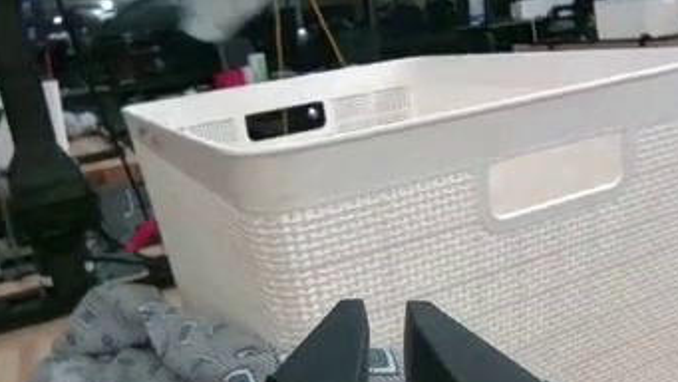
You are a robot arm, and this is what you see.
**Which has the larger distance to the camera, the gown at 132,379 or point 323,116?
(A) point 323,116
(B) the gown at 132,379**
(A)

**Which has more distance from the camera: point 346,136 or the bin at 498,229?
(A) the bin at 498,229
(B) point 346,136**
(A)

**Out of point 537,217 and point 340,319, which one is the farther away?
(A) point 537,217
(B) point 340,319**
(A)

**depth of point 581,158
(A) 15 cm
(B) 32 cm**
(B)

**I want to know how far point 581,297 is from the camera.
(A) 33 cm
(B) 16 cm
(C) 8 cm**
(A)

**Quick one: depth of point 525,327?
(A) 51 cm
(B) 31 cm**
(B)

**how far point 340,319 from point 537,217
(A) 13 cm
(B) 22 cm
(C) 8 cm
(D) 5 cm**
(B)

